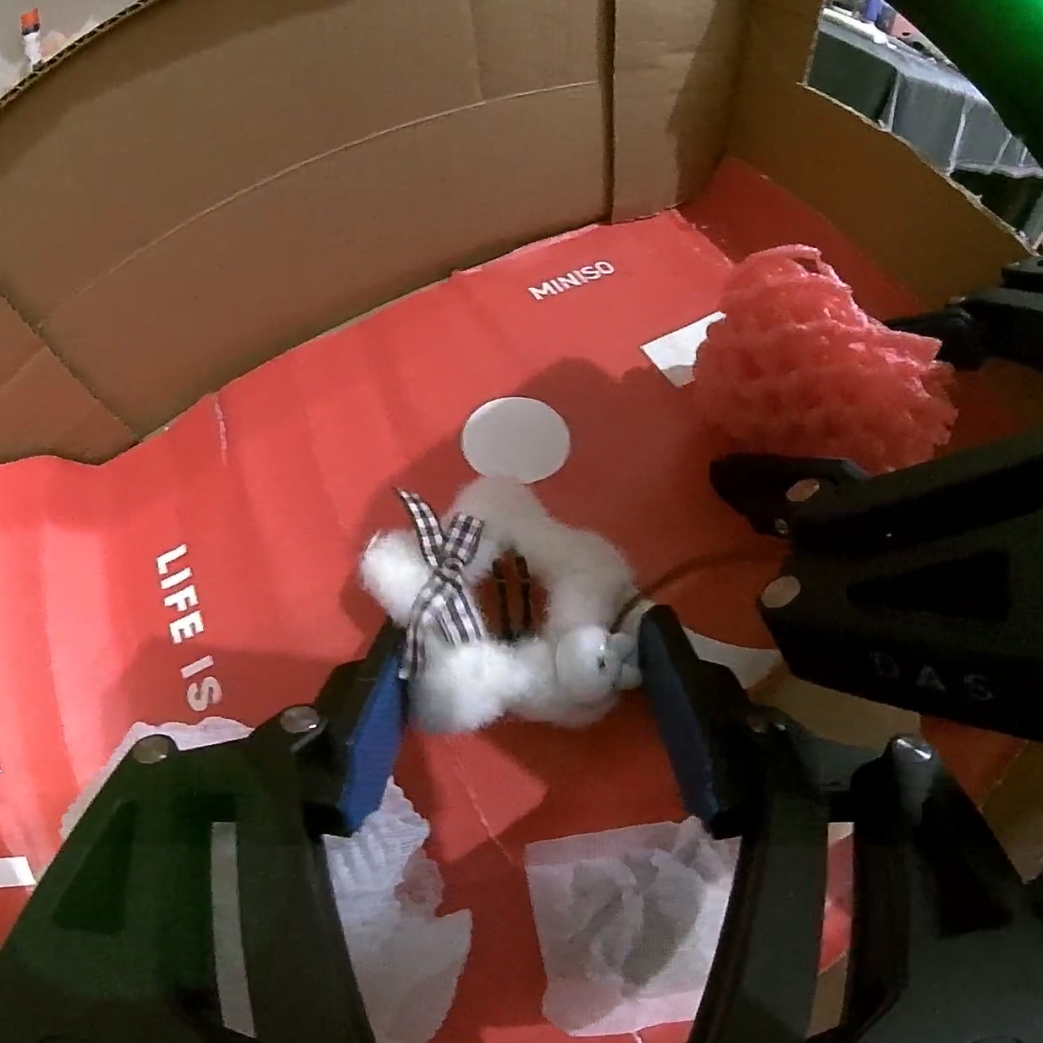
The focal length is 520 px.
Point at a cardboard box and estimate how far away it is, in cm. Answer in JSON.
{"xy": [305, 134], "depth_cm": 11.5}
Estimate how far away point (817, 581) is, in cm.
7.5
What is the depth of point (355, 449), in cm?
15.4
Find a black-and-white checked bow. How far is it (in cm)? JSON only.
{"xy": [446, 608], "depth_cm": 11.0}
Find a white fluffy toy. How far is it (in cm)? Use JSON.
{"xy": [564, 672], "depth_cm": 10.3}
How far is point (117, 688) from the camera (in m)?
0.115
